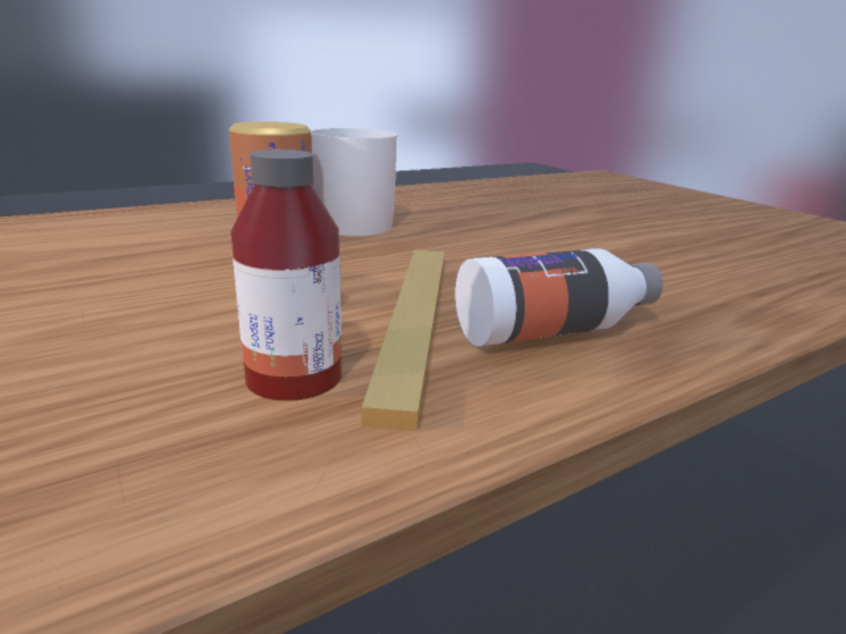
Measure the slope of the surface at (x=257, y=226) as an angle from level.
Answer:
Roughly 60°.
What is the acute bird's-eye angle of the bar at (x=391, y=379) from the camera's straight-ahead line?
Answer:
Roughly 4°.
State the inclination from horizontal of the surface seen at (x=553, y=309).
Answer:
Roughly 86°.
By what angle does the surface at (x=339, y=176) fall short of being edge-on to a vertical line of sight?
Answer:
Roughly 1°.
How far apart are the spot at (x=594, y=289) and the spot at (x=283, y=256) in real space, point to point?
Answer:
Roughly 20.0 cm.
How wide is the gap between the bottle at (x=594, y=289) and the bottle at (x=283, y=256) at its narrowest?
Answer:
Roughly 9.0 cm.
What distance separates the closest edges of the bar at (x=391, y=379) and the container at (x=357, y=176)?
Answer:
Roughly 9.4 cm.
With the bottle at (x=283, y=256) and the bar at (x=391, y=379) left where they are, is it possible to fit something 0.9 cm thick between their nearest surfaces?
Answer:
Yes.
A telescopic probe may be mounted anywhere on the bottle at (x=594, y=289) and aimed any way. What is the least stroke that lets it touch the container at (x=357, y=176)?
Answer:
Roughly 23.1 cm.
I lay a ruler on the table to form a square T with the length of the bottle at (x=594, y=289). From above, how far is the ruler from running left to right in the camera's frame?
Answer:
Roughly 68°.
